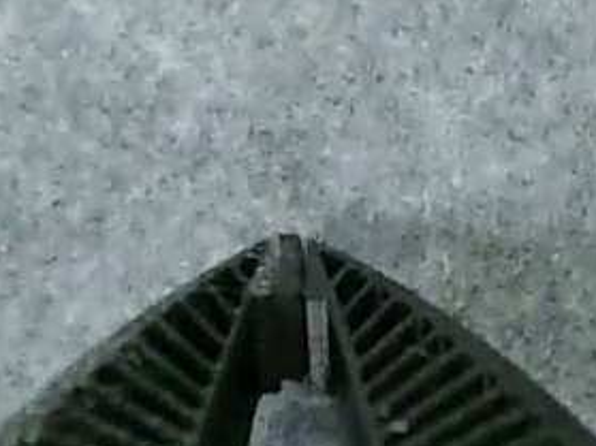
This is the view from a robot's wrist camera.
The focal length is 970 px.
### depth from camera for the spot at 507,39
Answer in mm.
133 millimeters

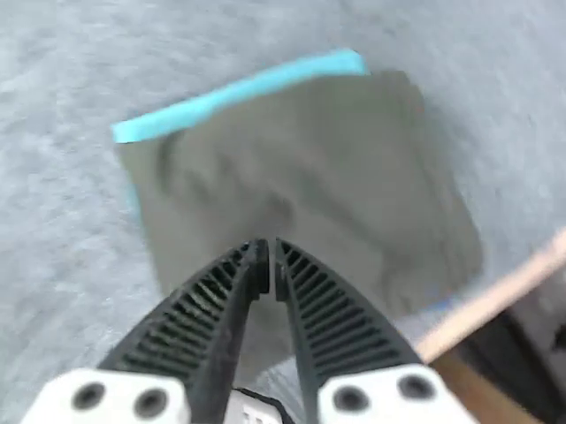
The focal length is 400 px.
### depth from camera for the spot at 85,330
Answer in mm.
292 millimeters

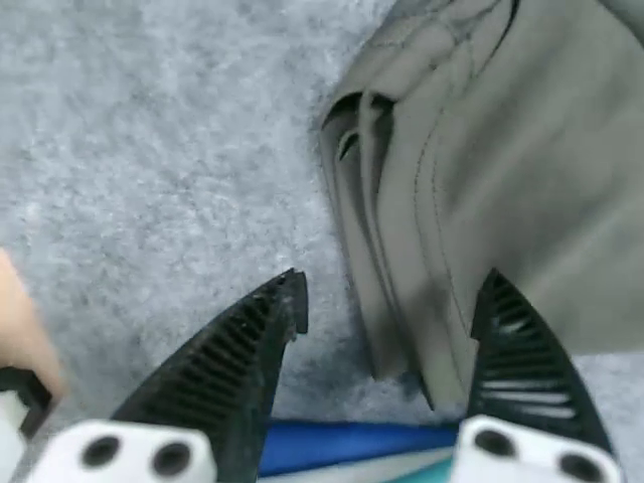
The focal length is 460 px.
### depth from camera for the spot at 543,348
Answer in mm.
96 millimeters

